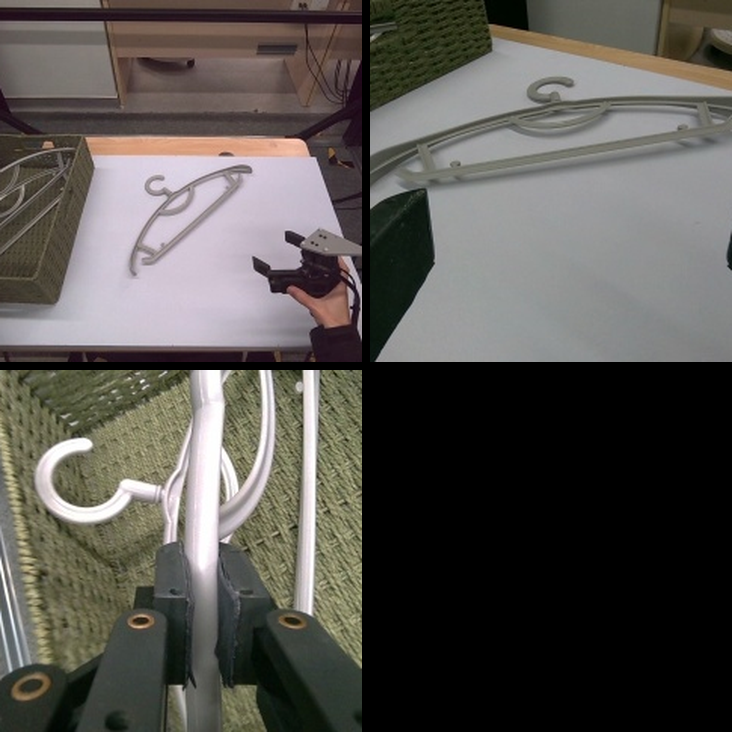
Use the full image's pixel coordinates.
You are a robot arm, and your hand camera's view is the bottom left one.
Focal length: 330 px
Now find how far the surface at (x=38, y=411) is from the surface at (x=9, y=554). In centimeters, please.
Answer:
Roughly 89.7 cm.
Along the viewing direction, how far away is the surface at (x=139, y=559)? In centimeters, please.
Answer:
Roughly 26.0 cm.
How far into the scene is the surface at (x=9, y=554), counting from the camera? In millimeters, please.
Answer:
Roughly 1028 mm.
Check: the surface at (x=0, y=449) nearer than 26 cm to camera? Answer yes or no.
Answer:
Yes.
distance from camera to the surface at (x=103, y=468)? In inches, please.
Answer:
Roughly 11.7 in.
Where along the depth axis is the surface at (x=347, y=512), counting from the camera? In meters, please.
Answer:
Roughly 0.234 m.
